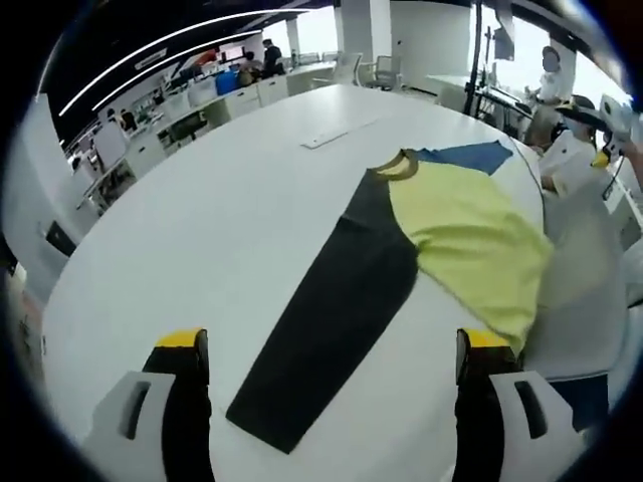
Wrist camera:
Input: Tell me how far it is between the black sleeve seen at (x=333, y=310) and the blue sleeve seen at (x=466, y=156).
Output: 51.4 cm
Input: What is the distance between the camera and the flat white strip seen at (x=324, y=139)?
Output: 53.0 cm
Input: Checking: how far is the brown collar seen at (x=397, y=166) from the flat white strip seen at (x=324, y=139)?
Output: 22.6 cm
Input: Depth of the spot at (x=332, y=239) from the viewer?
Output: 31.1 cm
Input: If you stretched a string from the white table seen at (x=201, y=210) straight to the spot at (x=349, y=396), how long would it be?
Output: 43.3 cm
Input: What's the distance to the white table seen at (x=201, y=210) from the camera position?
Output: 39.4 cm
